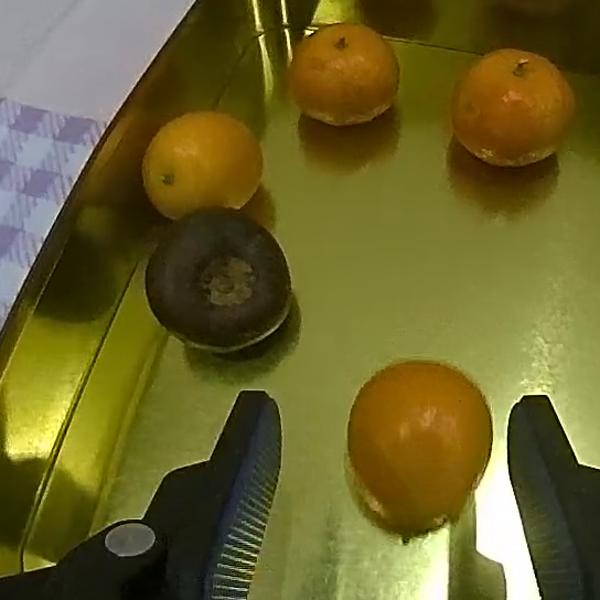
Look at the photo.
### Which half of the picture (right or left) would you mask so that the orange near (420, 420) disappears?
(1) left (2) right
(2)

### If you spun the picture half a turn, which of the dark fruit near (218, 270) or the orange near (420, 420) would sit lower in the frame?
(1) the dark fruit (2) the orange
(1)

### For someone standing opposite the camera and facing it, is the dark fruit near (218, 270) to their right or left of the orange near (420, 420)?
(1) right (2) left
(1)

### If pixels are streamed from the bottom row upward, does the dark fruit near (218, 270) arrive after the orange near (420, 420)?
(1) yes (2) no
(1)

